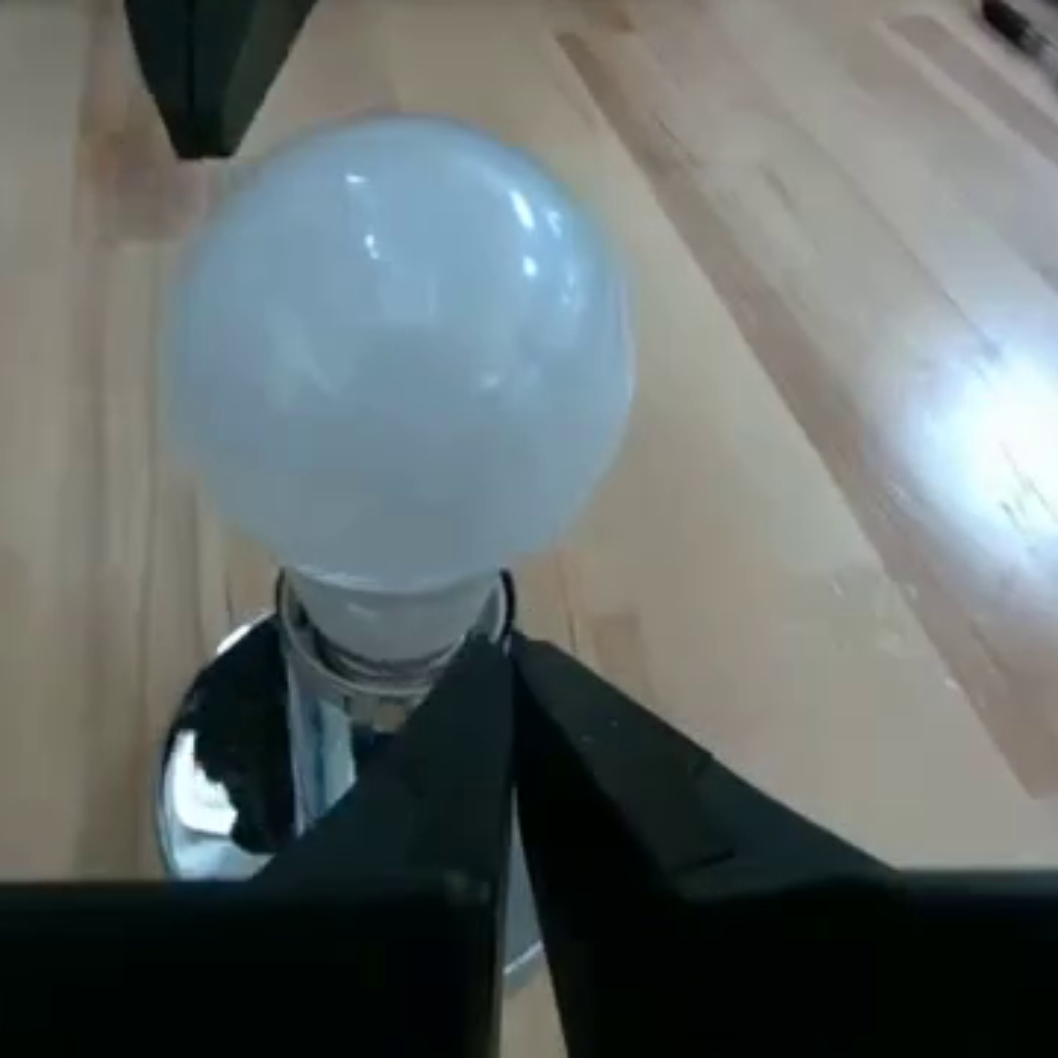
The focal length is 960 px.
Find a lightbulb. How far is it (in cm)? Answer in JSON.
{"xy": [404, 377], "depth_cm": 9.3}
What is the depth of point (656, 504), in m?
0.280
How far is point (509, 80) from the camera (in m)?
0.444
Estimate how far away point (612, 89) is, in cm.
44.7
